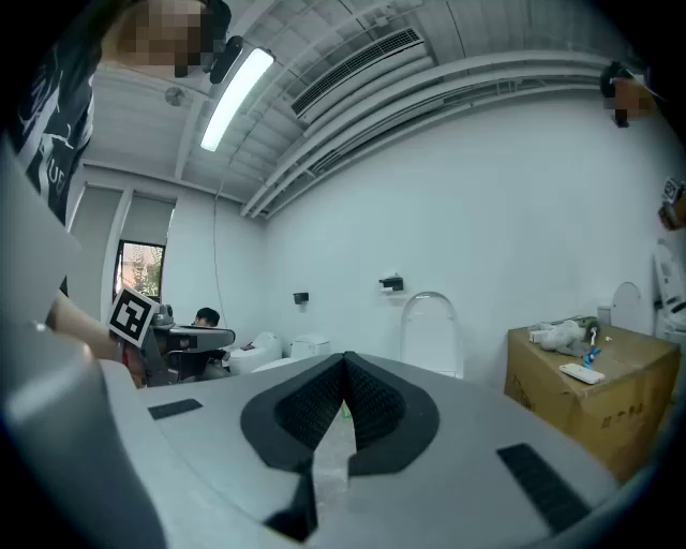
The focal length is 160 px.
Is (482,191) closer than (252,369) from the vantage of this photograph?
Yes

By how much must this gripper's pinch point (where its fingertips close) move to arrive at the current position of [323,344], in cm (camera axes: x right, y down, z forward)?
(-17.9, 55.6, 124.6)

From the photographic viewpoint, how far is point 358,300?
1.473 meters

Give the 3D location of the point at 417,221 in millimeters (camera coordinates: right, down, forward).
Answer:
(587, -432, 1209)

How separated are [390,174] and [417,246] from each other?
2.517 ft

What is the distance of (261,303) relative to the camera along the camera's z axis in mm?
2442

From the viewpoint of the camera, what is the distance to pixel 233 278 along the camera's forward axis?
2168 millimetres

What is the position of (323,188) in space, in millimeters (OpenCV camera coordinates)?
(-269, -1103, 1910)

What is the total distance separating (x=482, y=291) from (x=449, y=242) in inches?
16.19

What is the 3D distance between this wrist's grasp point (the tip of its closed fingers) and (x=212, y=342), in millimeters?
208

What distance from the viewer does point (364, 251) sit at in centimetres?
147.4

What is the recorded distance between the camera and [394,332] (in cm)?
124.1

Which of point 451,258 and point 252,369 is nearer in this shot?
point 451,258

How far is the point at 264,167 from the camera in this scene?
192.7cm

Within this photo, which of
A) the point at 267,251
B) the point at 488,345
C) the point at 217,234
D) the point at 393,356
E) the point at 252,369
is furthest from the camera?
the point at 267,251

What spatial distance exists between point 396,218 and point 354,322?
1.006 metres

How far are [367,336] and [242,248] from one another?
2295 mm

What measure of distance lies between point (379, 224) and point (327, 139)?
1.141 metres

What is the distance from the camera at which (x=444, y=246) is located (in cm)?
107.9

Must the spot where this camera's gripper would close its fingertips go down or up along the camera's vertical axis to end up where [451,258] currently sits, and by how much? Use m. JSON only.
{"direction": "up", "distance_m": 0.169}

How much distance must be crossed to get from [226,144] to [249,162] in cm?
39.6

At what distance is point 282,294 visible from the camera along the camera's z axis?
7.217 feet

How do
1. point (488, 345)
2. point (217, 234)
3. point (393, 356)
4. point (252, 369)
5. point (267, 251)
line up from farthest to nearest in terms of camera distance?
point (267, 251) → point (217, 234) → point (252, 369) → point (393, 356) → point (488, 345)

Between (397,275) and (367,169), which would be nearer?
(397,275)

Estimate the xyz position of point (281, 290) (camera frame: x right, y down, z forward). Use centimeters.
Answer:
(-89.5, 21.2, 221.8)

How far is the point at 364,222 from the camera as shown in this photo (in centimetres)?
150.3

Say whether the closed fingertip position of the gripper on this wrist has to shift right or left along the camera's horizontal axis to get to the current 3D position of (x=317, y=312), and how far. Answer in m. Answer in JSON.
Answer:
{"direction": "left", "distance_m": 0.288}
